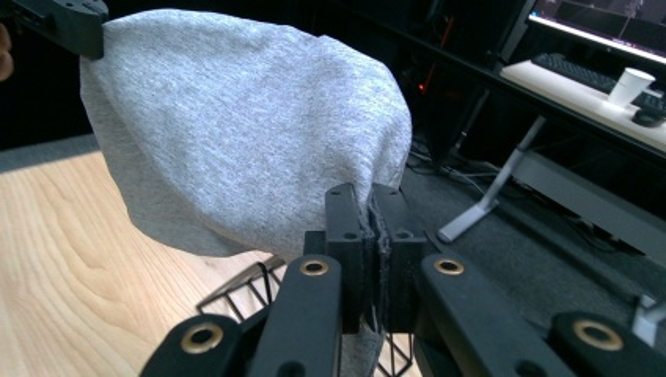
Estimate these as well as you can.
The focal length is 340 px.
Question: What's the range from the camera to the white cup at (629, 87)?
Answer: That's 97.1 centimetres.

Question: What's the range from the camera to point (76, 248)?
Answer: That's 40.0 centimetres.

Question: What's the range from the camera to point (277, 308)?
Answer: That's 5.8 centimetres.

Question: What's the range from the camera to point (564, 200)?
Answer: That's 143.3 centimetres.

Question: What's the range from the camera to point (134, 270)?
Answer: That's 39.5 centimetres.

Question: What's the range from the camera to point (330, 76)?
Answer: That's 16.4 centimetres.

